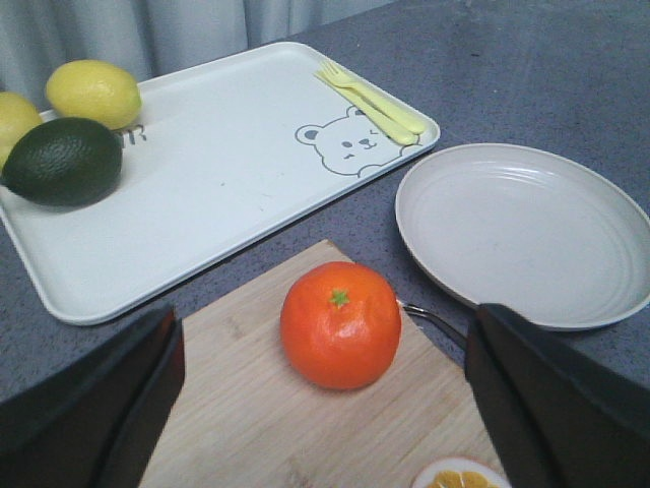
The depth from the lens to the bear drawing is 0.489 m.
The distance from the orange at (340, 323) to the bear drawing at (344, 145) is 0.259 m.
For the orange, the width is 0.068 m.
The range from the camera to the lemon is 0.443 m.
